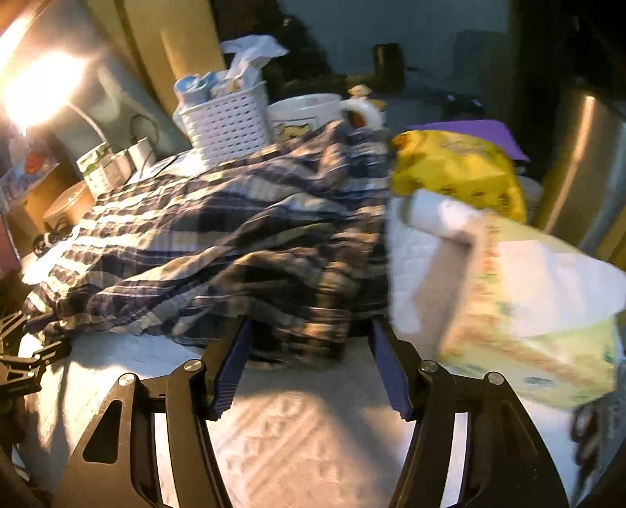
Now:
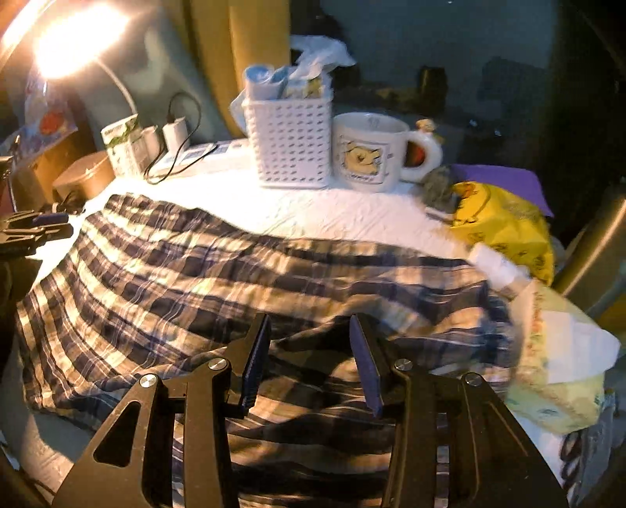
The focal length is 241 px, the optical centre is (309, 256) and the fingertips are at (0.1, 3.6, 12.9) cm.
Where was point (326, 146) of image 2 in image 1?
[260, 133]
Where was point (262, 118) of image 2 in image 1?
[197, 121]
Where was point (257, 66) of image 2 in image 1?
[186, 77]
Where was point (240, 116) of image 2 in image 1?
[182, 124]
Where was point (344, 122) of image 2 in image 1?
[276, 108]
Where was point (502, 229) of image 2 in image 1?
[442, 169]
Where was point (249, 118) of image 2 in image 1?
[187, 124]
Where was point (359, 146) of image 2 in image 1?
[289, 125]
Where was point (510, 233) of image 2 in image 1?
[453, 172]
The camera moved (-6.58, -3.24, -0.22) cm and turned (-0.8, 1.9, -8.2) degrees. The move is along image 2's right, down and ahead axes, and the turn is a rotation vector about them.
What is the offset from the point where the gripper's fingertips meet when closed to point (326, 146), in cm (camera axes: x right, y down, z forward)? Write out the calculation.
Match in image 1: (260, 133)
Lens distortion: too large to triangulate
Depth by eye ≈ 25.6 cm
Right of the camera ≈ 2.0 cm
Down from the camera ≈ -12.7 cm
Offset = (right, down, depth) - fingertips = (2.0, -12.7, 25.6) - (0.1, 3.6, 12.9) = (1.9, -16.3, 12.7) cm
Between the fingers? no
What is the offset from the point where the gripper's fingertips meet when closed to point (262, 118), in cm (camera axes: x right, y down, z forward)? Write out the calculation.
Match in image 1: (197, 121)
Lens distortion: too large to triangulate
Depth by eye ≈ 23.1 cm
Right of the camera ≈ -5.2 cm
Down from the camera ≈ -15.3 cm
Offset = (right, down, depth) - fingertips = (-5.2, -15.3, 23.1) - (0.1, 3.6, 12.9) = (-5.3, -18.9, 10.2) cm
Between the fingers? no
